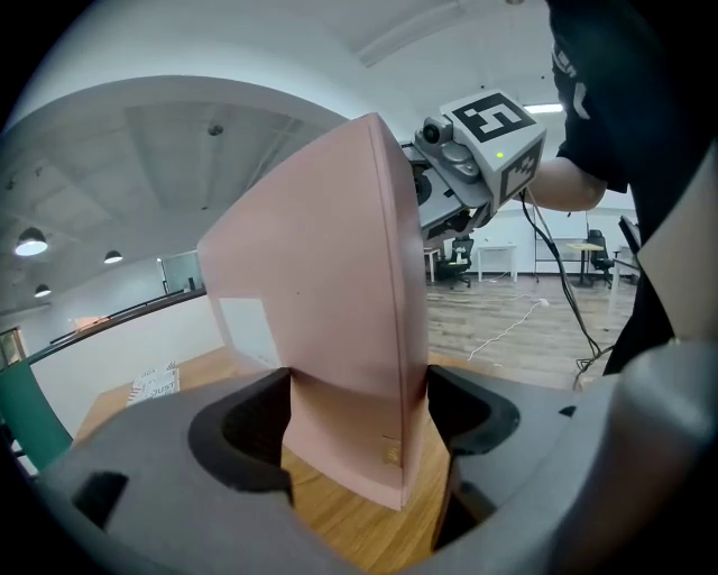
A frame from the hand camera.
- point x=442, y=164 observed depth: 12 cm
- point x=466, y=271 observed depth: 355 cm
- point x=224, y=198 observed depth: 388 cm
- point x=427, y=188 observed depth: 13 cm
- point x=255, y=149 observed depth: 257 cm
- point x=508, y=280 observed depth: 306 cm
